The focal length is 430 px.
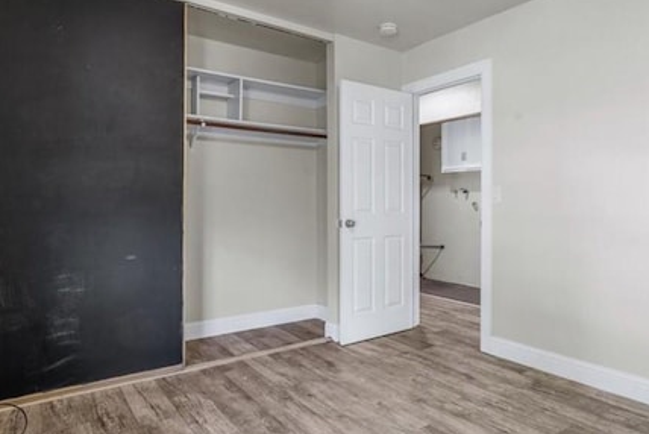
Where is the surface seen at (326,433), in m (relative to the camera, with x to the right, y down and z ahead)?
(0.02, 1.09, 2.20)

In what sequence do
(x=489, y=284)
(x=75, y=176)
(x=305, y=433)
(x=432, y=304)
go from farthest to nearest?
(x=432, y=304) → (x=489, y=284) → (x=75, y=176) → (x=305, y=433)

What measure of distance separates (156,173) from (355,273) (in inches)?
65.7

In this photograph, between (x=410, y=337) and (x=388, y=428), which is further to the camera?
(x=410, y=337)

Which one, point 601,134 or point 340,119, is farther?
point 340,119

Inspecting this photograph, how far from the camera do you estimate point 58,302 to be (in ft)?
8.76

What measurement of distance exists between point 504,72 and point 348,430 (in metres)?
2.67

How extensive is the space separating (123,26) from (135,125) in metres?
0.61

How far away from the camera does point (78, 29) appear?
107 inches

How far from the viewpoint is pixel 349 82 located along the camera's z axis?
3522 millimetres

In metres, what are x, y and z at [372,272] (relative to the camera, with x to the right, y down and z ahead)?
(0.42, 0.47, 3.68)

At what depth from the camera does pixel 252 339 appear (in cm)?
378

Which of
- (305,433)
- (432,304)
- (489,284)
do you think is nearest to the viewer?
(305,433)

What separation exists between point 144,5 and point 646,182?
3.28 metres

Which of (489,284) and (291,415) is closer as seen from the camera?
(291,415)

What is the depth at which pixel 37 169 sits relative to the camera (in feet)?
8.60

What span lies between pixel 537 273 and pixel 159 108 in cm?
281

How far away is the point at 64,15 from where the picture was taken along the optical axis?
8.82 feet

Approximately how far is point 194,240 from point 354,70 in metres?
2.01

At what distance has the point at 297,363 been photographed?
3.18 metres

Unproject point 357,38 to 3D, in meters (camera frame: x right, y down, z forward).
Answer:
(0.30, -1.55, 3.78)

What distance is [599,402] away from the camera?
2390 mm

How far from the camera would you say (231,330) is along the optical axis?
3.97 metres
